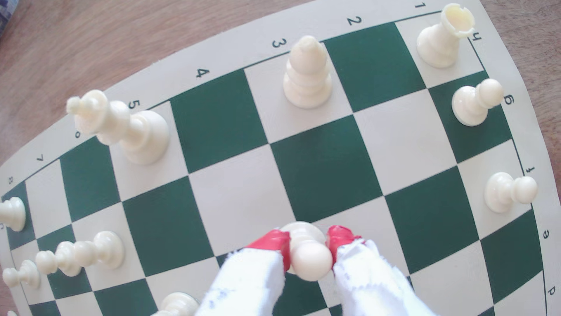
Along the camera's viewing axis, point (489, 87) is 12.0 cm out.
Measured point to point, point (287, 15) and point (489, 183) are 12.3 cm apart.
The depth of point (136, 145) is 13.8 cm.
